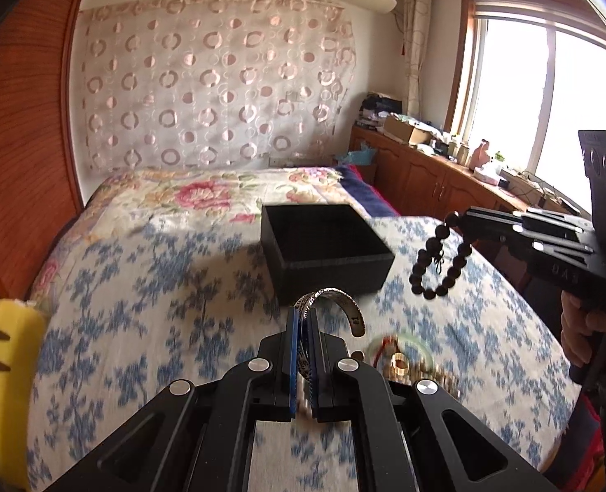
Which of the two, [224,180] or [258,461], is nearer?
[258,461]

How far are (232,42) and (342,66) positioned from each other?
94.7 cm

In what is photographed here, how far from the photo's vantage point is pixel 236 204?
1049mm

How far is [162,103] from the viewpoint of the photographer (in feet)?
4.910

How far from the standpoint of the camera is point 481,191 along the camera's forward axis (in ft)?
3.684

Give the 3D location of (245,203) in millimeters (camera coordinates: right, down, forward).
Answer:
(-250, -186, 1070)

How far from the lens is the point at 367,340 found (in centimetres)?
23.8

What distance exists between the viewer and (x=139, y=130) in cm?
153.5

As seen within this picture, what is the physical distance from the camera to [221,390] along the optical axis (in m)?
0.065

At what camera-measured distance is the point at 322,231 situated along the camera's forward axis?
36.3cm

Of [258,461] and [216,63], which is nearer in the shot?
[258,461]

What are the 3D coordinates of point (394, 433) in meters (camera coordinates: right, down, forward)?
(0.023, 0.047, 0.048)

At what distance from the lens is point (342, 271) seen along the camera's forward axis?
0.253m

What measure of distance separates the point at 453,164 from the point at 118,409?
180.9 centimetres

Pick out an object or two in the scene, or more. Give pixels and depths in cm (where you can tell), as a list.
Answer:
- gold ring [400, 361]
- dark wooden bead bracelet [415, 275]
- silver bangle [350, 301]
- open black box [332, 260]
- blue-flowered bedspread [138, 301]: 23.3 cm

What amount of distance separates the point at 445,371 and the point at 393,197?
1.787 m

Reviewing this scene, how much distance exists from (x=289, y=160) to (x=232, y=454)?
225.5cm

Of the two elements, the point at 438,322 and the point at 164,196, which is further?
the point at 164,196
